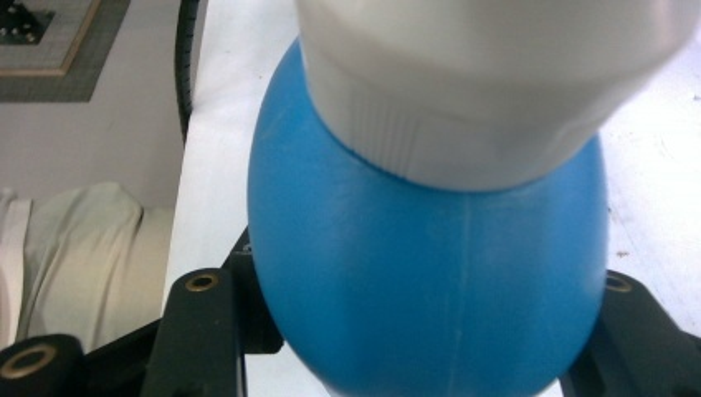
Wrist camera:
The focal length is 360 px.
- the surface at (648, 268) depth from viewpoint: 22.7 cm
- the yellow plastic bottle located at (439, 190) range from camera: Not in the image
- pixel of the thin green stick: Thin green stick not found
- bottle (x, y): (430, 273)
